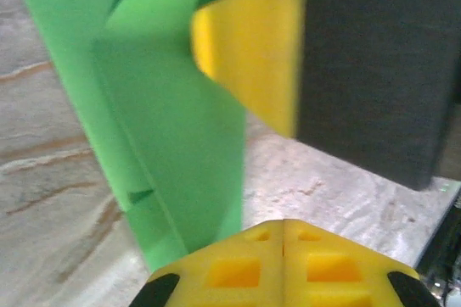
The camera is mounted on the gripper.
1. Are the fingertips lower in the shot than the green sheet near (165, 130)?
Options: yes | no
yes
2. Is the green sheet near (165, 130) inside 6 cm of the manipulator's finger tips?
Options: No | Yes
Yes
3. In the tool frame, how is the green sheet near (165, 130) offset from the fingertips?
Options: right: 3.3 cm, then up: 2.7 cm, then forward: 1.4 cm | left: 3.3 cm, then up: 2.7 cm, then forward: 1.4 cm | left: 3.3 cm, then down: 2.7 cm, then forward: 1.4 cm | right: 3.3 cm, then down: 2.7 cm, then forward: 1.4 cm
left: 3.3 cm, then up: 2.7 cm, then forward: 1.4 cm
